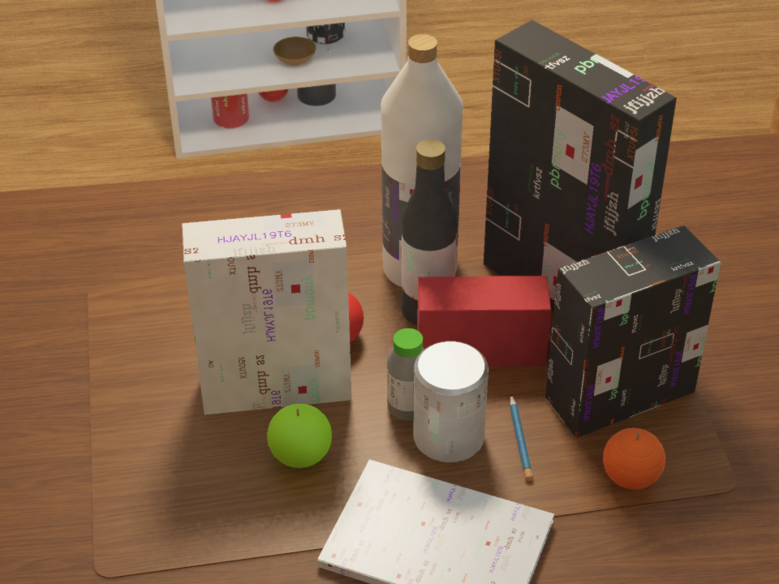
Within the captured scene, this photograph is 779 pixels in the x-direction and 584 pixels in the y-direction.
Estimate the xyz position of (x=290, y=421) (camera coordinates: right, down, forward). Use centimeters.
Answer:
(-9.9, 13.0, 147.0)

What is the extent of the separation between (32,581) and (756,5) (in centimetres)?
278.1

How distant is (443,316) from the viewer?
5.100 feet

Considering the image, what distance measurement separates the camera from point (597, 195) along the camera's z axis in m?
1.513

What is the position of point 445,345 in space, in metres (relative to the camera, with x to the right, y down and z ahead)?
(0.056, 0.054, 1.476)

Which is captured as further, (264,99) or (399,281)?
(264,99)

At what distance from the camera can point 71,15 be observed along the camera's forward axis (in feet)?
11.975

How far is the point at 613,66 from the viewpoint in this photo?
147.9cm

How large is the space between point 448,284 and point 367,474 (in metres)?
0.232

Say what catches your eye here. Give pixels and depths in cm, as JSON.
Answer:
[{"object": "can", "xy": [449, 401], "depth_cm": 143.9}, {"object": "book", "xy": [432, 533], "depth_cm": 142.6}]

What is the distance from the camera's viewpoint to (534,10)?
12.003 feet

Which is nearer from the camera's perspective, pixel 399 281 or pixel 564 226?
pixel 564 226

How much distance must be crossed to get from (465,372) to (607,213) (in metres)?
0.230

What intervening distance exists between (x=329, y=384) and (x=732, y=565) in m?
0.450

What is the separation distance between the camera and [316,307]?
1472 millimetres

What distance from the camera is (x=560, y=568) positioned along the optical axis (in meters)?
1.411

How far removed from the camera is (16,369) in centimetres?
161.0
